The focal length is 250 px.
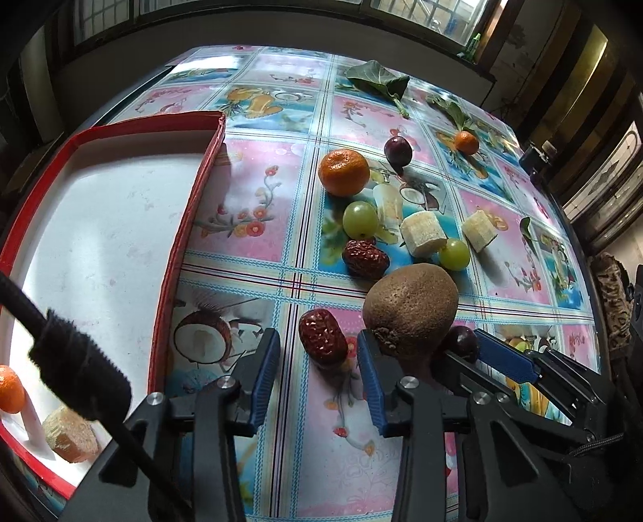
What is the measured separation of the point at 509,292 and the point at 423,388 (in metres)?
0.175

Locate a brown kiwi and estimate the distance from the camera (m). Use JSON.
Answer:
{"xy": [410, 307], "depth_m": 0.107}

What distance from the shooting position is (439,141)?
0.279 m

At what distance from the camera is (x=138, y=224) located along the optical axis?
0.138 meters

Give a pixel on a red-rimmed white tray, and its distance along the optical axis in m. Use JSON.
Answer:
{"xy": [193, 201], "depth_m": 0.122}

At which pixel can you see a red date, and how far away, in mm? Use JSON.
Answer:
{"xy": [322, 337], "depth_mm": 115}

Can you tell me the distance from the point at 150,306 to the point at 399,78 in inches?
18.12

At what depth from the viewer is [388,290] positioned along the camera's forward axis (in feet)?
0.379

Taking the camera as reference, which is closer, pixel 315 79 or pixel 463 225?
pixel 463 225

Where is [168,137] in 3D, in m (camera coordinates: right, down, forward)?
(-0.141, -0.125, 0.175)

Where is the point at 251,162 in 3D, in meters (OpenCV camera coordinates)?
(-0.056, -0.091, 0.187)

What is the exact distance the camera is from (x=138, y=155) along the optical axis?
16.8 cm

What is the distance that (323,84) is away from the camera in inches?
11.80

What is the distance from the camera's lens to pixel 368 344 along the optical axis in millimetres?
106

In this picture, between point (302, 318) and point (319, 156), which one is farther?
point (319, 156)

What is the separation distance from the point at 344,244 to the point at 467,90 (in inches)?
57.03

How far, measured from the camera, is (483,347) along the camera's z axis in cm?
13.4

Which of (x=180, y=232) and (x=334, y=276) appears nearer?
(x=180, y=232)

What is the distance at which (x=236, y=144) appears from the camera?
0.640 ft

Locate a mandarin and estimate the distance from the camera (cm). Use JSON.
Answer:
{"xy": [344, 172], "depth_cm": 15.8}

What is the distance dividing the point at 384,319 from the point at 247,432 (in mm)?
76
